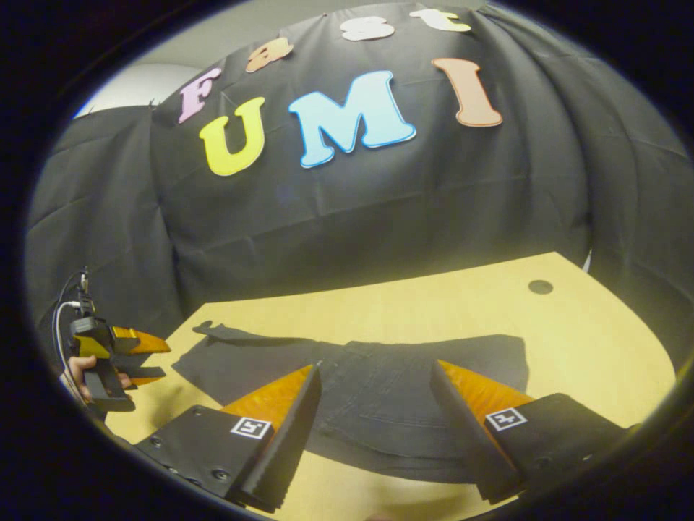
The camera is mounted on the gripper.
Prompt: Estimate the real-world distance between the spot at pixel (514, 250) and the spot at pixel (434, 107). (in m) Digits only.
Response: 0.530

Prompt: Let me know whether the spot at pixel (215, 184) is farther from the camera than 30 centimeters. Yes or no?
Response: Yes.

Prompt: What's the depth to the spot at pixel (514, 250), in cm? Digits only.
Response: 56.6

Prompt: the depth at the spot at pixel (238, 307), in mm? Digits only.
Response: 659

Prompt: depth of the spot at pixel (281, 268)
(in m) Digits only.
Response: 0.750

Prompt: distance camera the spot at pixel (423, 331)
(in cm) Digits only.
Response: 34.4

